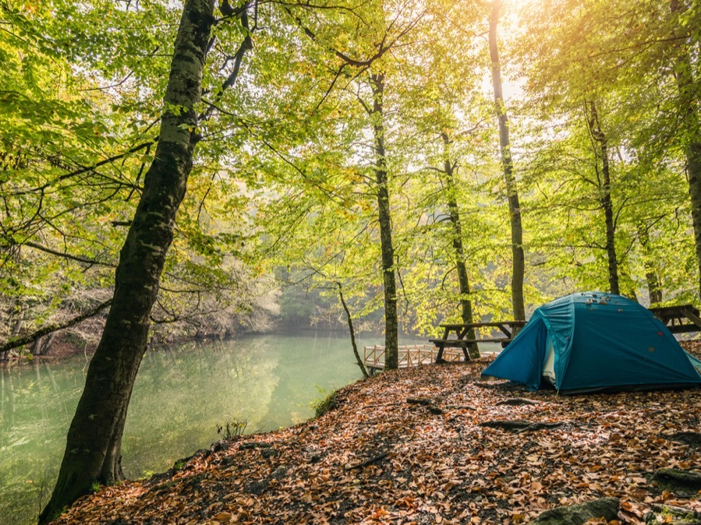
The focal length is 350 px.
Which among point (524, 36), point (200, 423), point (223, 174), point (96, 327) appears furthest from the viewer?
point (96, 327)

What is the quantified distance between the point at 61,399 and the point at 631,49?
22.7 m

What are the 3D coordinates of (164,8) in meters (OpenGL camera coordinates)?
(-3.93, 5.34, -7.71)

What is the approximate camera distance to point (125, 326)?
4798mm

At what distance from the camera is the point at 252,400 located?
1687 centimetres

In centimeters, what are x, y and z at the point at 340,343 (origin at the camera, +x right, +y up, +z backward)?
(-129, -1056, -4560)

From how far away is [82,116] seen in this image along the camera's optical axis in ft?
16.3

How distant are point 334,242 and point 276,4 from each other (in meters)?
7.52

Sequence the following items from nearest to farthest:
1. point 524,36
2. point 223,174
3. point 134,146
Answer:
point 134,146, point 524,36, point 223,174

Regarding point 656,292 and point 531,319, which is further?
point 656,292

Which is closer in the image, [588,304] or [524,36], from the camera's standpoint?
[588,304]

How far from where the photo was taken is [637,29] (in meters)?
6.22

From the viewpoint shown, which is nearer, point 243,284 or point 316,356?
point 243,284

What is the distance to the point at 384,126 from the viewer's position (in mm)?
11942

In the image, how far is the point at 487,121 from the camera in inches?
504

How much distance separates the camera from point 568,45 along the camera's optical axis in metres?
6.67

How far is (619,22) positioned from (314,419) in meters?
9.94

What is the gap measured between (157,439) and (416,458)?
1104cm

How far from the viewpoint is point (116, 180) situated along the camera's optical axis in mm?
5452

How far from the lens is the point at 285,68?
8173 mm

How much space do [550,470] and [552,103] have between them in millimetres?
7046

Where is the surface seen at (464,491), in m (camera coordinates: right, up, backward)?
(1.14, -2.30, -3.46)

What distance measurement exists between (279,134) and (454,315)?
450 inches
